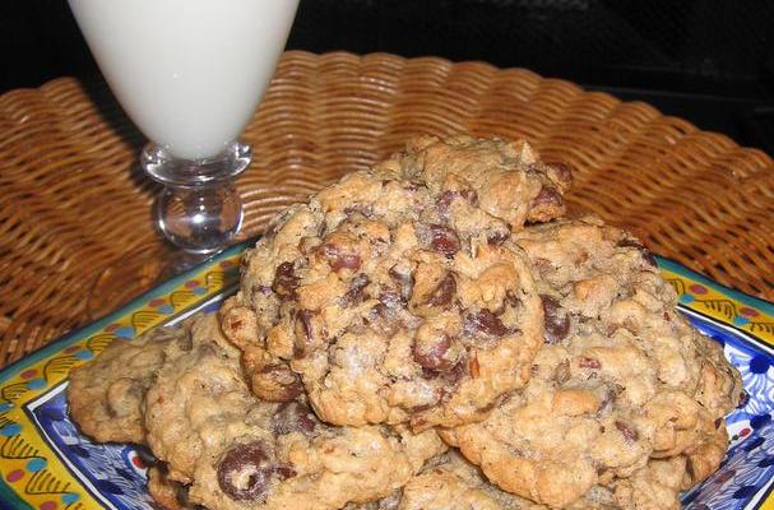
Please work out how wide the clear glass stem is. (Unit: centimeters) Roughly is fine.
3cm
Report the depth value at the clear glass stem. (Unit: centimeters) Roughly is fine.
48cm
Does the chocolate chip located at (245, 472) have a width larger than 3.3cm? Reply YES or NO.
NO
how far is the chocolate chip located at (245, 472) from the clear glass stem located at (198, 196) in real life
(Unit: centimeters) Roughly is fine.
19cm
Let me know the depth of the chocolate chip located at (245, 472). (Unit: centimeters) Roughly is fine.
31cm
